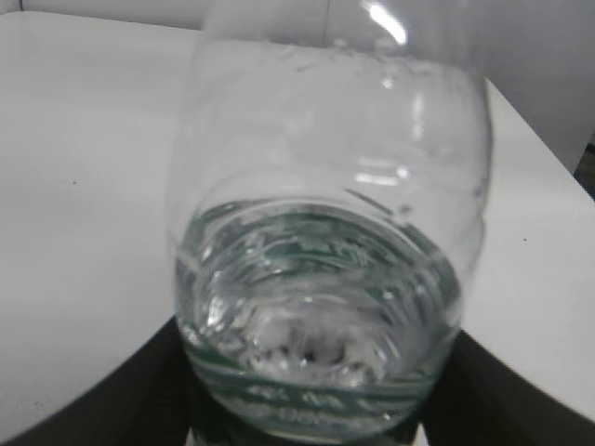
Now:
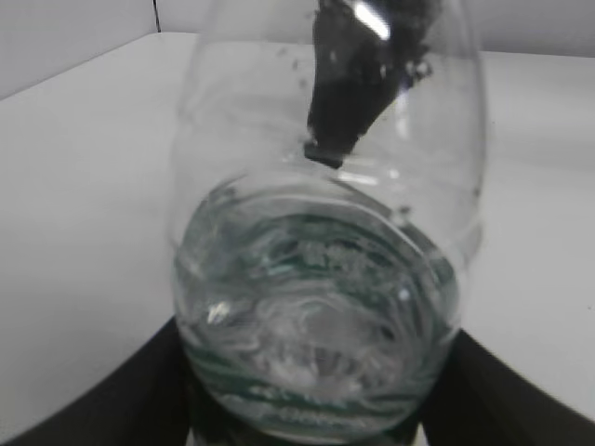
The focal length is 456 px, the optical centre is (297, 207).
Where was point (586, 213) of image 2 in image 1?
[430, 201]
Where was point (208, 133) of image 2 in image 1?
[67, 122]
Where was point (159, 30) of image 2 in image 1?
[21, 8]
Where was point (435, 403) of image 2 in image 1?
on the gripper
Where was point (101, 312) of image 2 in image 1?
out of view
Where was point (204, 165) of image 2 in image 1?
[59, 157]
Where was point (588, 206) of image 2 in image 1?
[433, 195]
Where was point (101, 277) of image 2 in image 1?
out of view
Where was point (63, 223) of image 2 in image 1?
out of view
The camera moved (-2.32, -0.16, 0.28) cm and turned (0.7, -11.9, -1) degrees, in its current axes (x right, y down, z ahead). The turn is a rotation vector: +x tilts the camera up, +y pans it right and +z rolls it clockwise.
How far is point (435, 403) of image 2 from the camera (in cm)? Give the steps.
Same point in image 1: it moves with the camera, so can't triangulate
Estimated depth ≈ 10.2 cm
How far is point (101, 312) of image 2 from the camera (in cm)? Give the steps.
Same point in image 1: out of view, so can't triangulate
Estimated depth ≈ 20.8 cm
